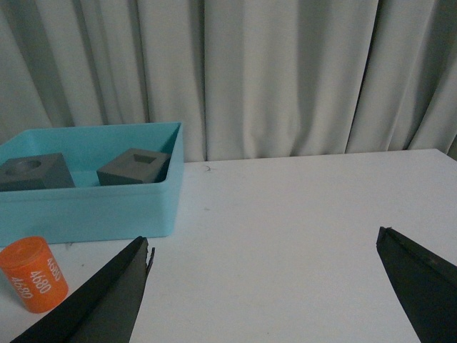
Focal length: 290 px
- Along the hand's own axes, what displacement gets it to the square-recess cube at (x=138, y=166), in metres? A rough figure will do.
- The gripper should go 0.16 metres to the left, 0.15 metres down and 0.34 metres forward.
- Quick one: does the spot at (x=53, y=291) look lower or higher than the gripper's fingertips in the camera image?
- The spot at (x=53, y=291) is lower in the camera image.
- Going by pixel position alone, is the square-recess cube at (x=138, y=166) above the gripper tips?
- Yes.
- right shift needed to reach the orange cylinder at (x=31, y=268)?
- No
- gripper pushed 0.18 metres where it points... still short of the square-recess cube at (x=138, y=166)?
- Yes
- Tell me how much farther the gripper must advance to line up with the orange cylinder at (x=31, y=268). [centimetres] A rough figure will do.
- 14 centimetres more.
